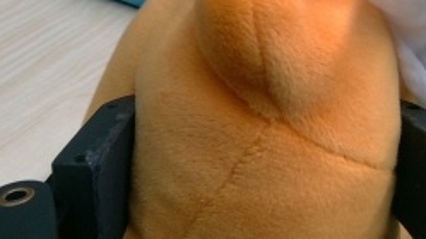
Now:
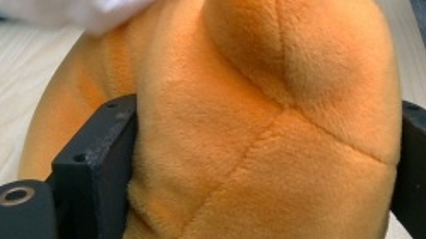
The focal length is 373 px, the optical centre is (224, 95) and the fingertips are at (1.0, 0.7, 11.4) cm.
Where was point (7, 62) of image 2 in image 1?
[111, 38]
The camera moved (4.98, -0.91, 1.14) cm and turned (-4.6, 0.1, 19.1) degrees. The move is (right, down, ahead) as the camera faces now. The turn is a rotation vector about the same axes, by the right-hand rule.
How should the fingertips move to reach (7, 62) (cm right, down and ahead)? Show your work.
Match in image 1: (111, 38)
Lens distortion: small
Corrected for the turn = (111, 38) rotated by (4.6, -0.1, -19.1) degrees = (91, 48)
Shift in x = 91 - 7 = 84 px
Pixels from centre = 91 - 224 = -133 px
Depth = (focal length * move right - pixels from centre * move ahead) / shift = (373 * 4.98 - (-133) * 1.14) / 84 = (1857.54 - (-151.62)) / 84 = 2009.16 / 84 = 23.9 cm
Right of the camera = (x - centre x) * depth / focal length = (7 - 224) * 23.9 / 373 = -13.9 cm
Down from the camera = (y - centre y) * depth / focal length = (62 - 95) * 23.9 / 373 = -2.1 cm
From the fingertips = (right, down, depth) - fingertips = (-13.9, -2.1, 23.9) - (1.0, 0.7, 11.4) = (-14.9, -2.8, 12.5) cm
If I closed now, would that point be between the fingertips? no
